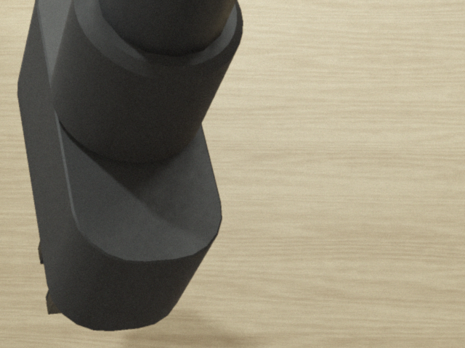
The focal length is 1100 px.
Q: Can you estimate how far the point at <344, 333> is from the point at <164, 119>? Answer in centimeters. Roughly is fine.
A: 26 cm
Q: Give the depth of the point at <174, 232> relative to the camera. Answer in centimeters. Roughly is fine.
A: 36 cm
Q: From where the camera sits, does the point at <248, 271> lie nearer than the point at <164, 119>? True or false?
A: false
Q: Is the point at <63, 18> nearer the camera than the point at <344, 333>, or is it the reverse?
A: the point at <63, 18>
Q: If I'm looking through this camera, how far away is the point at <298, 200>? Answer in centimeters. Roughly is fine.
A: 60 cm
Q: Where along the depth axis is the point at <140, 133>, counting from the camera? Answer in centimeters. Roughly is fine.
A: 35 cm
